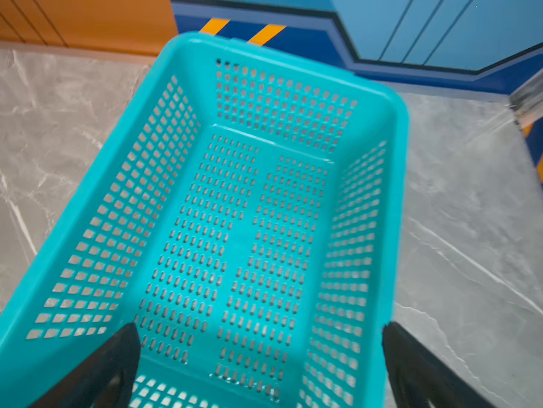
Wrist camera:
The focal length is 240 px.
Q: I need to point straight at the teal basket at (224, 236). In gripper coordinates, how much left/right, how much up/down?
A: Go 4.9 cm left and 8.7 cm down.
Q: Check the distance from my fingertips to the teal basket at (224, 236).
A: 21.3 cm away.
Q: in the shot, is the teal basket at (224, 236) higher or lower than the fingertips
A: The teal basket at (224, 236) is higher in the shot.
